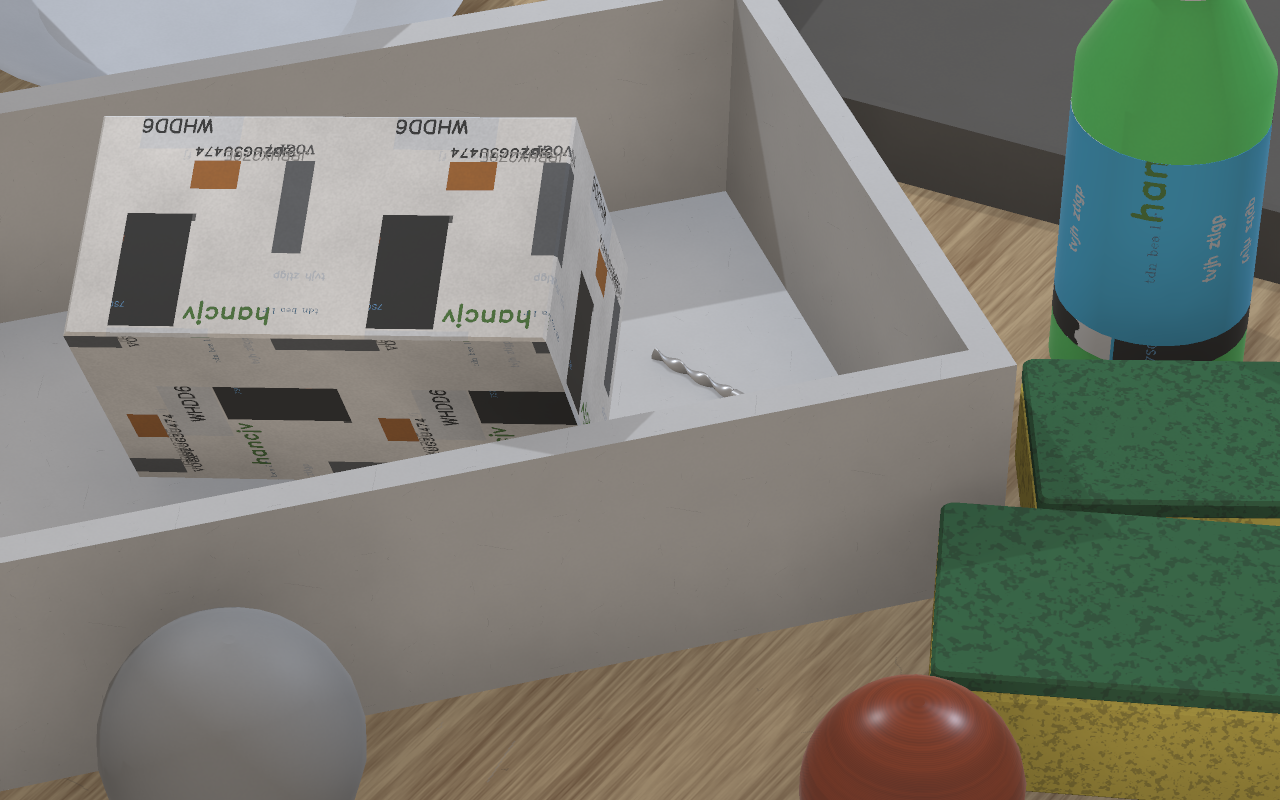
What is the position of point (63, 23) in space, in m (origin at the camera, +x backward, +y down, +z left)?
(-1.608, -0.116, 0.178)

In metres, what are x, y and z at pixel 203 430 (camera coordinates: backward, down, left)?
(-1.394, 0.008, 0.117)

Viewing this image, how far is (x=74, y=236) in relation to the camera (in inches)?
58.19

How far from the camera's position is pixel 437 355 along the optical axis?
1.342 metres

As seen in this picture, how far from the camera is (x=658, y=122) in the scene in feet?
5.000

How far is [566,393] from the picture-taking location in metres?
1.353

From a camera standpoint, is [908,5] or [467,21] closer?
[467,21]

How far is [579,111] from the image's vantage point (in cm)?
151.2

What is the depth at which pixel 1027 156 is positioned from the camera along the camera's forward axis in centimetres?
153.4

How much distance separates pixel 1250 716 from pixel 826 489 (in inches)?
5.08

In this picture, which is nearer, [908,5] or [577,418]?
[577,418]

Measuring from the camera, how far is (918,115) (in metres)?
1.543

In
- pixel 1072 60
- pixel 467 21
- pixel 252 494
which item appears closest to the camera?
pixel 252 494

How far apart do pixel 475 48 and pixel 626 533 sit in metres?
0.193

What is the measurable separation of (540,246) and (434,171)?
3.8 cm

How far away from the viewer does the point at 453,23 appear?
1.486 meters

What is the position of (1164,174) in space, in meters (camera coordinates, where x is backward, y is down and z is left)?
(-1.423, -0.062, -0.143)

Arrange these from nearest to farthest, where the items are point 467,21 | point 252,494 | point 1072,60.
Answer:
point 252,494
point 467,21
point 1072,60

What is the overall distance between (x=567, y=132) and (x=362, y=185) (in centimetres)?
5.5

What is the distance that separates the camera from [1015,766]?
129.1cm

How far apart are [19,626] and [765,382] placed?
0.862ft

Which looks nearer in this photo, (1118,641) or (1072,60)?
(1118,641)

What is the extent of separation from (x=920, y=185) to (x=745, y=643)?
218mm
